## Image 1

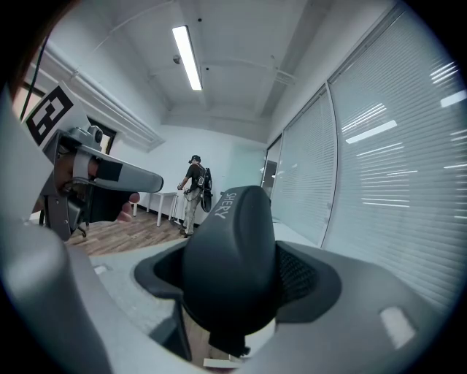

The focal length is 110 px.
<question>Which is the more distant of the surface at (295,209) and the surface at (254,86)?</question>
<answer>the surface at (254,86)</answer>
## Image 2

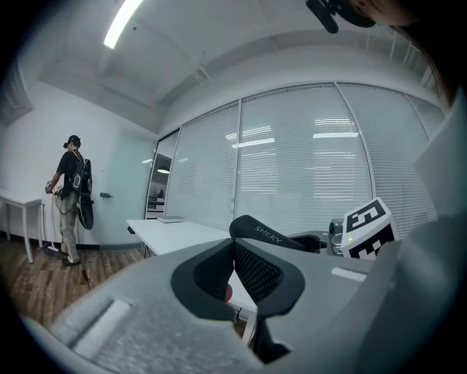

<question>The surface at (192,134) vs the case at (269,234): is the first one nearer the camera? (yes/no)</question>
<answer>no</answer>
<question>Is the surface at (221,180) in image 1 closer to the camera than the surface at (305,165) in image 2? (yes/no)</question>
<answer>no</answer>
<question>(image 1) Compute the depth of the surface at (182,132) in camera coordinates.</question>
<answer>about 2.77 meters</answer>
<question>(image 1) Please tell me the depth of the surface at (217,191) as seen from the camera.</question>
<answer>about 2.73 meters</answer>
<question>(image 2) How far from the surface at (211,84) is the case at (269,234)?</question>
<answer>about 2.42 meters</answer>
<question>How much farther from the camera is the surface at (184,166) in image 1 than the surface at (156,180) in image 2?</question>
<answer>0.52 meters</answer>
